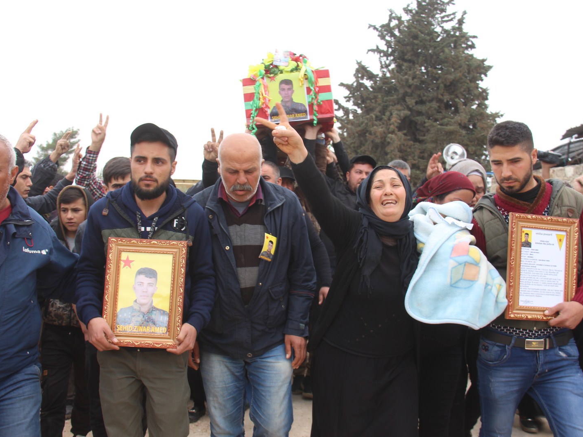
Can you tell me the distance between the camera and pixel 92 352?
11.7 ft

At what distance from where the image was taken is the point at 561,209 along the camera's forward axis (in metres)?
3.06

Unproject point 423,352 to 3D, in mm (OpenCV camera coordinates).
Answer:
(956, 965, 3172)

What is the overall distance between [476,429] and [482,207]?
2.67 metres

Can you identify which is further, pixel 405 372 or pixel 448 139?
pixel 448 139

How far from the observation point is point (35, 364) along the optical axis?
283 cm

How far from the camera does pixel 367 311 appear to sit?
293 centimetres

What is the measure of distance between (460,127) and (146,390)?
2515 cm

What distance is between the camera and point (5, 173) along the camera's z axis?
108 inches

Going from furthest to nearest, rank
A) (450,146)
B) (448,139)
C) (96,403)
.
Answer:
(448,139) → (450,146) → (96,403)

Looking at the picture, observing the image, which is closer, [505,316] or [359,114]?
[505,316]

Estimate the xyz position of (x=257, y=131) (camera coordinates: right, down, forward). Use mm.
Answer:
(-366, -936, 4736)

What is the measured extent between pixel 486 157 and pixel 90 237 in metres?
25.9

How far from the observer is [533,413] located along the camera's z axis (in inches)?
179

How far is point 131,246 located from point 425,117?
24807 millimetres

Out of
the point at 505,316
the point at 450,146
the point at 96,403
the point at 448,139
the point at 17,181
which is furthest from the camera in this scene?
the point at 448,139

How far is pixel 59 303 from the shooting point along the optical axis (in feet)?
12.4

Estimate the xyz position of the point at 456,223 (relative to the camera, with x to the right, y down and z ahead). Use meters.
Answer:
(1.10, 0.04, 2.92)

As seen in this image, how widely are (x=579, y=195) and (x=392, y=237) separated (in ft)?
4.55

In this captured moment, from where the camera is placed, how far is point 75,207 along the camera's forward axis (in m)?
4.19

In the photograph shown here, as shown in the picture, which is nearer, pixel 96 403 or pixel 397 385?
pixel 397 385

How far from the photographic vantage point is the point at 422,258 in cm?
286

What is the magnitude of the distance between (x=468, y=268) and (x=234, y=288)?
1.55 m
